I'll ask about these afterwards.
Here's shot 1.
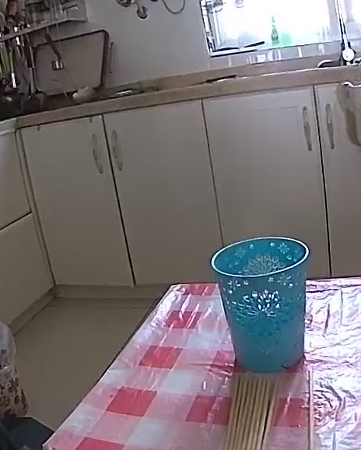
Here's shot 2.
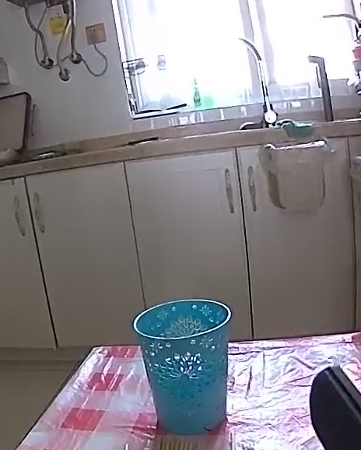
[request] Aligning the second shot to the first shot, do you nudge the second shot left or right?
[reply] right
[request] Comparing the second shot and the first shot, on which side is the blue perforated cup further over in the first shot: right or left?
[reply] right
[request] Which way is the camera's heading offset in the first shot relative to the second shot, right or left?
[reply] left
